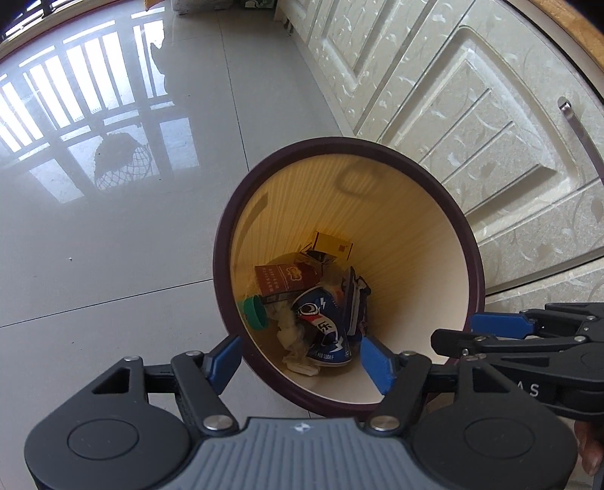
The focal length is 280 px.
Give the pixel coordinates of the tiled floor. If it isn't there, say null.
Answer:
(113, 234)
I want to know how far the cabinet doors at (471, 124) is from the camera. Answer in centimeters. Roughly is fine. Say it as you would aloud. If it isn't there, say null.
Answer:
Twenty-four centimetres.
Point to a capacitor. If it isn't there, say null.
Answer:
null
